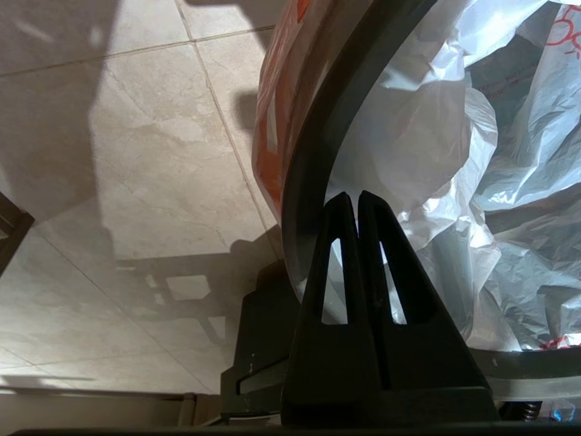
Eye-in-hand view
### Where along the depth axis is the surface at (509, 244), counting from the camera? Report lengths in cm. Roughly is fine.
Roughly 21 centimetres from the viewpoint.

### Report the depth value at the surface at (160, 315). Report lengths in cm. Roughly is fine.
That's 72 centimetres.

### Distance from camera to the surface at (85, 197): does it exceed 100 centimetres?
nope

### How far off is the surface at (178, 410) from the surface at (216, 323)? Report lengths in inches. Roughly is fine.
My estimate is 15 inches.

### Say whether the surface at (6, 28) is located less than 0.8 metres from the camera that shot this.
yep

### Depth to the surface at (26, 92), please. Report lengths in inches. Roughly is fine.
Depth: 16 inches.

